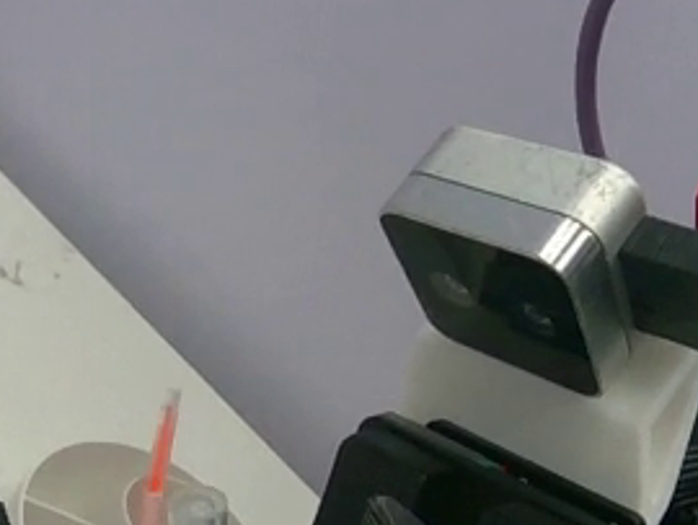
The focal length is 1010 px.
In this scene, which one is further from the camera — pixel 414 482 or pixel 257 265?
pixel 257 265

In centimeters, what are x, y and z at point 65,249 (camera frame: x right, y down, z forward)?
(-23.9, -1.1, 84.2)

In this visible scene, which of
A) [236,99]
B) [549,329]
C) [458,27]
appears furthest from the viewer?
[236,99]

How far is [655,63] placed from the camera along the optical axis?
0.71 m

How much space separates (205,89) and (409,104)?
0.568 feet

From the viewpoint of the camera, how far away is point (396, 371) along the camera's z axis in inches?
31.80

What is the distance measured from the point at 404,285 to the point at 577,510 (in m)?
0.62

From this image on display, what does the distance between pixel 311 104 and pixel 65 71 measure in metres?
0.23

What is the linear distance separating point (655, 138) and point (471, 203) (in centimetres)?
57.5

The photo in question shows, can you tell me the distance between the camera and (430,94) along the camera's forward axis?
2.534 ft

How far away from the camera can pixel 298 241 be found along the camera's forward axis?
0.82m

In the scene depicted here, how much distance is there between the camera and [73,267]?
829mm

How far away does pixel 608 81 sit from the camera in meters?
0.73

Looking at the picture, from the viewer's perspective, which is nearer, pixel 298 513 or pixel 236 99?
pixel 298 513

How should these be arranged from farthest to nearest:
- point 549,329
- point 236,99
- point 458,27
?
1. point 236,99
2. point 458,27
3. point 549,329

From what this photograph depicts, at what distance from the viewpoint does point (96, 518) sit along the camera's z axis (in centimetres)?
48.9

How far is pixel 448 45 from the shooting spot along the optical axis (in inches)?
30.06

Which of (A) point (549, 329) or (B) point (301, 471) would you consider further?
(B) point (301, 471)

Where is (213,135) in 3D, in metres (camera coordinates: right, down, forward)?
(-0.112, -0.102, 0.841)

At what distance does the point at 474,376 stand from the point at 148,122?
2.292 feet

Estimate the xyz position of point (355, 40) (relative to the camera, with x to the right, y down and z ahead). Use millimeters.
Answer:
(2, -163, 787)

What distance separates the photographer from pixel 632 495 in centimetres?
18.5

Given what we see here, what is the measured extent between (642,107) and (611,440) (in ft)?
1.87
